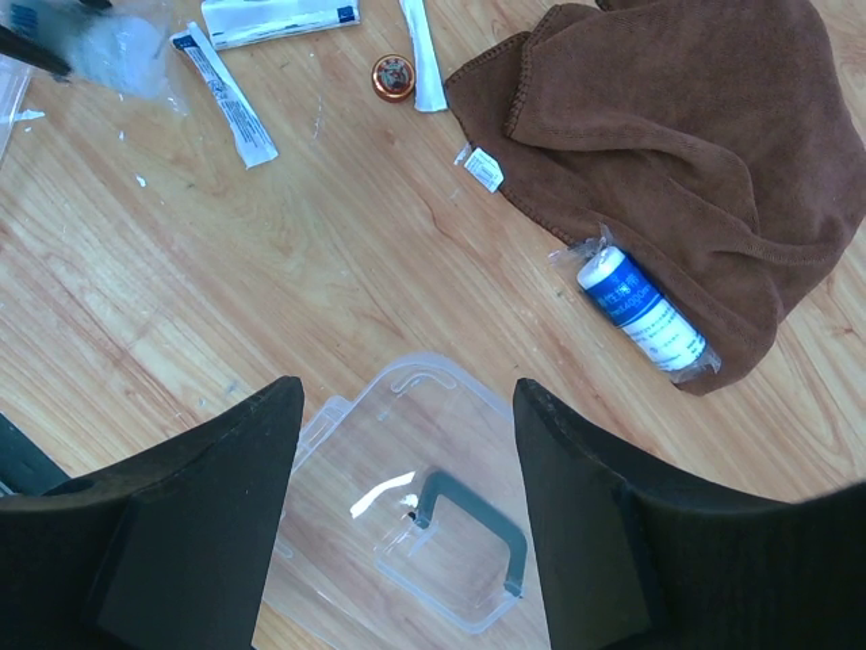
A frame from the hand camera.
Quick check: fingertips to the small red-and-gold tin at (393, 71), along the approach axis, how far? 226 mm
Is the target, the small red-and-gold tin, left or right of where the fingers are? Left
